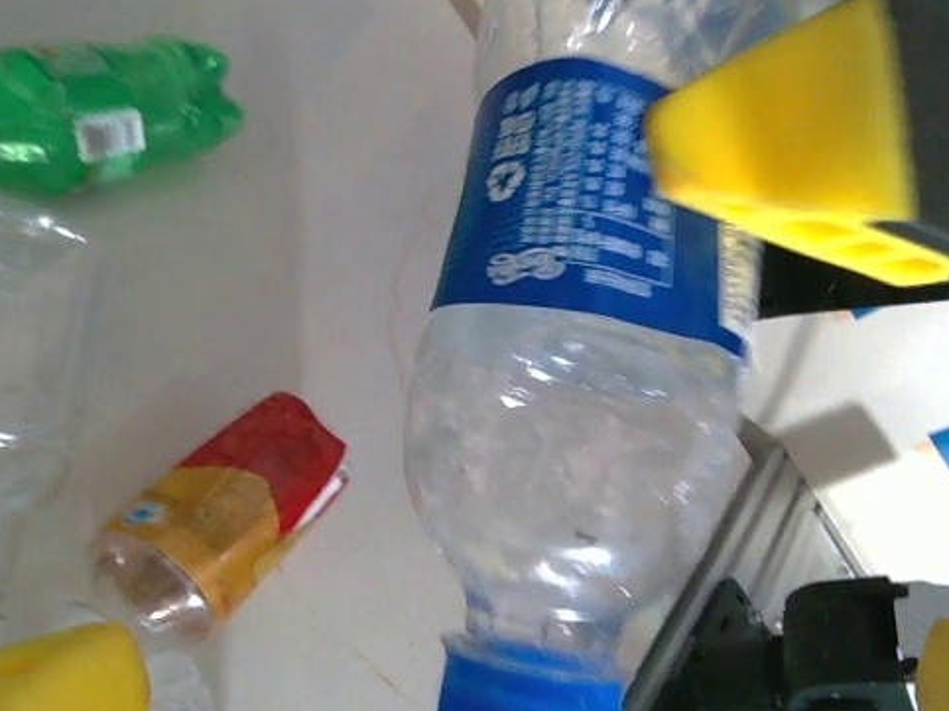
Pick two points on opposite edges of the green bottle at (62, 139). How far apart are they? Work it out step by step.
Real size: about 6.0 cm
Endpoints: (55, 45), (67, 191)
Size in the image = sqrt((67 - 55)^2 + (191 - 45)^2) = 146 px
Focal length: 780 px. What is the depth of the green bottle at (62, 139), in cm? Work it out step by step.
Distance = focal length * real size / size in the image = 780 * 6.0 / 146 = 32.1 cm
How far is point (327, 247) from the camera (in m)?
0.460
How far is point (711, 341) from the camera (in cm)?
12.3
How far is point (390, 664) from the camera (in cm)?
37.4
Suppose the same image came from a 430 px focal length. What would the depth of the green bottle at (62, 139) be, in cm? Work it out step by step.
Distance = focal length * real size / size in the image = 430 * 6.0 / 146 = 17.7 cm
